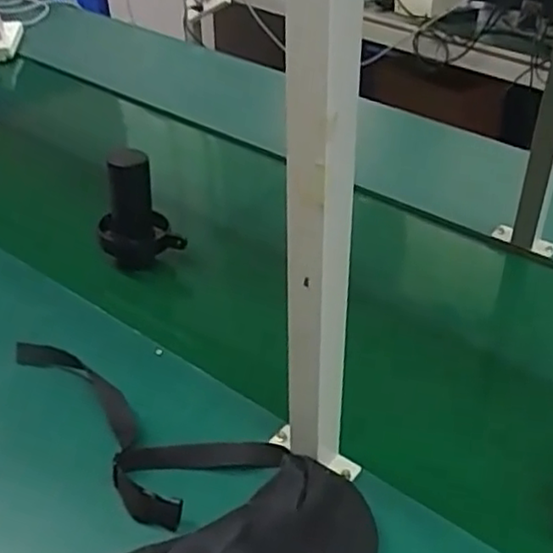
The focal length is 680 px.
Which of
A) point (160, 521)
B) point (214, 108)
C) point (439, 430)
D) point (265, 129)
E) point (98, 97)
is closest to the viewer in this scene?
point (160, 521)

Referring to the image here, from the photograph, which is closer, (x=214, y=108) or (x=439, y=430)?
(x=439, y=430)

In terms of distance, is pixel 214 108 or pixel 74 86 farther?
pixel 74 86

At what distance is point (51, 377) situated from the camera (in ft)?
2.689

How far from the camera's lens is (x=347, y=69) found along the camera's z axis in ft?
1.466

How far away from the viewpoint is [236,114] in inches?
54.54

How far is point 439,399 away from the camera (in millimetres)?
823

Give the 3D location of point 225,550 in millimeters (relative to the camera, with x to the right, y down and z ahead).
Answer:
(-39, 220, 541)

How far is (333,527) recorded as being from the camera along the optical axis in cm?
58.1

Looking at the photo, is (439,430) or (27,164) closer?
(439,430)

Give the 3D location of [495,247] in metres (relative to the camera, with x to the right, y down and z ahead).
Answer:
(0.362, -0.048, 1.081)

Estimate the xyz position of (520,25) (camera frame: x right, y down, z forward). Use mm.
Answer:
(706, -722, 1909)

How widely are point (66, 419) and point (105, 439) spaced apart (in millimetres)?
57

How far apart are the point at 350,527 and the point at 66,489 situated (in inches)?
12.21

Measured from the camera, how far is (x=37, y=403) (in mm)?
799

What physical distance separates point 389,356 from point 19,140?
3.024 feet

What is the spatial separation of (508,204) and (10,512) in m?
1.121

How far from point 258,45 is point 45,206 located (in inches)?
51.20

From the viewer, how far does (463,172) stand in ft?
4.769

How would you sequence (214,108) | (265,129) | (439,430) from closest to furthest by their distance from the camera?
(439,430), (265,129), (214,108)

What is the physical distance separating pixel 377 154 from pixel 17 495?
1103 mm

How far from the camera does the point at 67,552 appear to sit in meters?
0.676

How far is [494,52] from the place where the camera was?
73.93 inches
